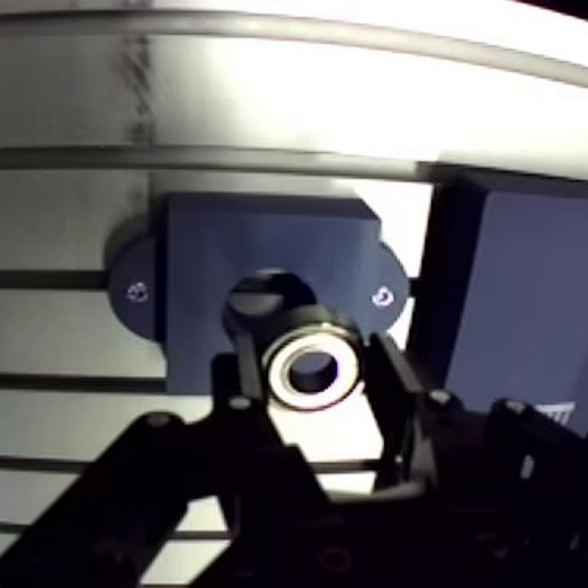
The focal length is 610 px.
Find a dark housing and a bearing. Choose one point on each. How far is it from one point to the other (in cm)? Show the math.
Dark housing: pixel (206, 265), depth ≈ 20.8 cm
Bearing: pixel (312, 370), depth ≈ 18.3 cm
Difference in the image plane ≈ 4.7 cm
Depth difference = 20.8 - 18.3 = 2.5 cm
Distance = √(difference in the image plane² + depth difference²) = √(4.7² + 2.5²) = 5.3 cm
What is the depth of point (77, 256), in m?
0.230
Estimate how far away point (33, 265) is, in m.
0.231
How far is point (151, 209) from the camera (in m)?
0.224
